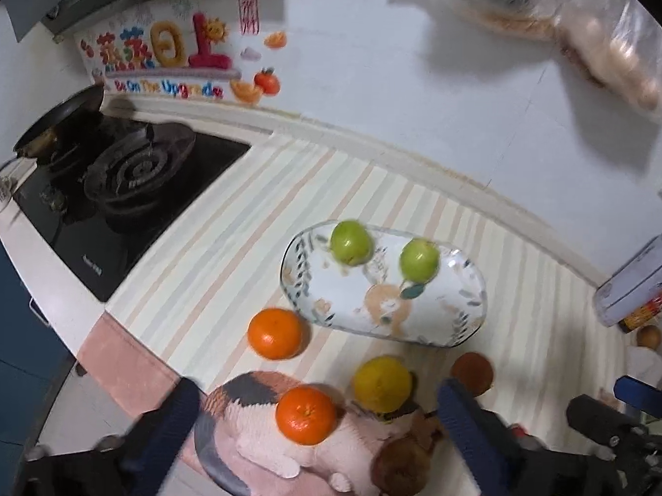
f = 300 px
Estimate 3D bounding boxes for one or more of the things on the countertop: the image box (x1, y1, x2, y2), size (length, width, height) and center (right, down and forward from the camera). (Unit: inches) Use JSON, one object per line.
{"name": "orange fruit", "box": [247, 308, 303, 360], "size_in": [2.2, 2.1, 1.9], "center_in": [-2.4, 4.0, 12.7]}

